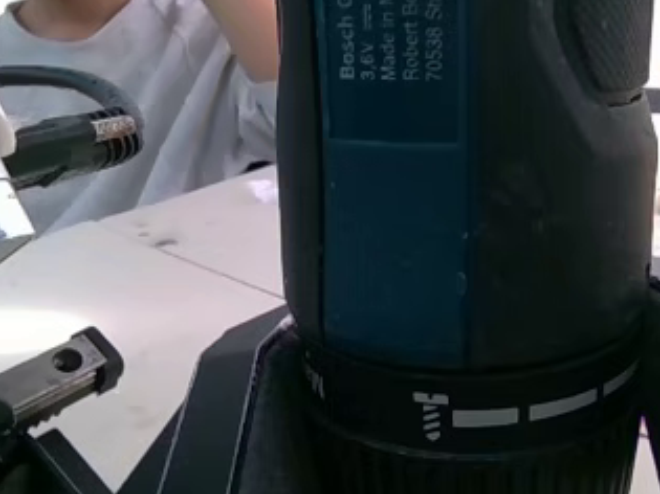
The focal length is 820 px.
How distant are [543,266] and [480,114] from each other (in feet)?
0.05

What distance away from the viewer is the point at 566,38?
0.210 ft

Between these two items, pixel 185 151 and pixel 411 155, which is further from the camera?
pixel 185 151

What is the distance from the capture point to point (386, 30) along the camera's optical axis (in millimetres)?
65

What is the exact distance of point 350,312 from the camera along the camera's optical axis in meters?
0.07

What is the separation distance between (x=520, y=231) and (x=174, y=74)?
88.6 centimetres

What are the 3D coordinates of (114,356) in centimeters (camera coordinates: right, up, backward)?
(-4.0, -2.1, -15.6)

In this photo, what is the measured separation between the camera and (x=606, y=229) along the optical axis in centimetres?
7.0

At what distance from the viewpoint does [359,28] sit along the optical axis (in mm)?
66

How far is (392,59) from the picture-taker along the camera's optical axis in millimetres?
66

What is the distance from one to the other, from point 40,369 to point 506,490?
99mm

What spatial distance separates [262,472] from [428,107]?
0.03 metres

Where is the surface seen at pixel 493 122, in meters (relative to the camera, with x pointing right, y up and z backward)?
(0.013, 0.010, -0.065)

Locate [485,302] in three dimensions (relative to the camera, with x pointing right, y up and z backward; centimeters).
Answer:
(1.3, -0.5, -6.9)

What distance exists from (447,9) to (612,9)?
14 mm

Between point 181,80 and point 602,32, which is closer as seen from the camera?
point 602,32

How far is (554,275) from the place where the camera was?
0.07 metres

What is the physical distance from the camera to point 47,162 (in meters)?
0.15

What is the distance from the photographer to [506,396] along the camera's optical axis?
0.238 feet

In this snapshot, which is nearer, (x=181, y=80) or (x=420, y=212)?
(x=420, y=212)
